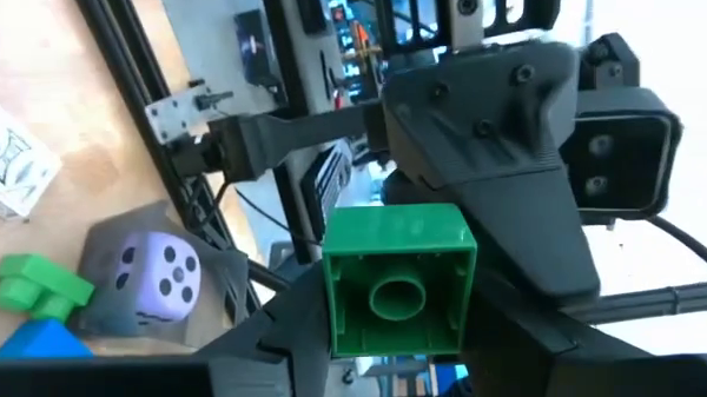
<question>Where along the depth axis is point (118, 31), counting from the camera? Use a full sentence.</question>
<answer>Point (118, 31) has a depth from the camera of 46.1 centimeters.</answer>
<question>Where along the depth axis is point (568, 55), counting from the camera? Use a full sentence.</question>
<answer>Point (568, 55) has a depth from the camera of 11.6 centimeters.</answer>
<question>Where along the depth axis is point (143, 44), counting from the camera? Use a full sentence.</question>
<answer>Point (143, 44) has a depth from the camera of 49.9 centimeters.</answer>
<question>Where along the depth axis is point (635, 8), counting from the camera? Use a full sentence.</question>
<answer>Point (635, 8) has a depth from the camera of 289.9 centimeters.</answer>
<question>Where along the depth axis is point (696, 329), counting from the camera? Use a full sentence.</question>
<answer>Point (696, 329) has a depth from the camera of 264.8 centimeters.</answer>
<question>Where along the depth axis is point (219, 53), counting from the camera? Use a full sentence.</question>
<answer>Point (219, 53) has a depth from the camera of 262.4 centimeters.</answer>
